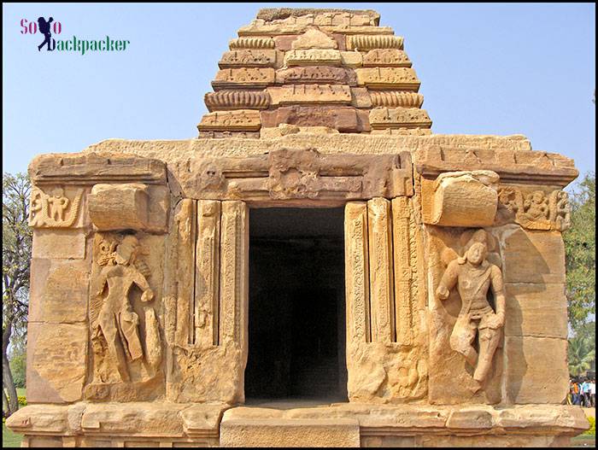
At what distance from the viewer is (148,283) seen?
5.79 metres

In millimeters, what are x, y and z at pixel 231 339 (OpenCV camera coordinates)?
(-558, 940, 5707)

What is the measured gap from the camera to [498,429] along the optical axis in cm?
545

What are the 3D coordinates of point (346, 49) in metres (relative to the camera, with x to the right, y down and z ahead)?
(0.56, -2.06, 8.19)

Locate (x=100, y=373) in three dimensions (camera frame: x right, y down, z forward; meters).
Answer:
(-1.63, 1.22, 5.70)

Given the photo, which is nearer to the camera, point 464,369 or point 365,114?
point 464,369

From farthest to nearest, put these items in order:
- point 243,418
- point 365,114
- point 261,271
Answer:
point 261,271, point 365,114, point 243,418

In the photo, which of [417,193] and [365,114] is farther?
[365,114]

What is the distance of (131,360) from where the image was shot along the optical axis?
18.6 ft

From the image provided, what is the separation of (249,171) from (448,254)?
5.95 ft

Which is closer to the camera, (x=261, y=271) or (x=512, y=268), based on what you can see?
(x=512, y=268)

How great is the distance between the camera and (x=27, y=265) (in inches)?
749

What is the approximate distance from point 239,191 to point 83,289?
1.55 m

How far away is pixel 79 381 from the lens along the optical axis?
569cm

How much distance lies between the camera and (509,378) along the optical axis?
564 centimetres

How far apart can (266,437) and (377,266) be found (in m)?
1.63

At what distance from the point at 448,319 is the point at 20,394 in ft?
113

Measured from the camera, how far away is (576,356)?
1377 inches

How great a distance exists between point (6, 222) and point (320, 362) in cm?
1199

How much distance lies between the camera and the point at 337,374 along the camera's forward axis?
998 centimetres

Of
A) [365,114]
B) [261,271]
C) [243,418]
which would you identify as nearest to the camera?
[243,418]

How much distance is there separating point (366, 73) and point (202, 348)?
12.5ft

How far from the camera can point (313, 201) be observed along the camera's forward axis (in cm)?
590
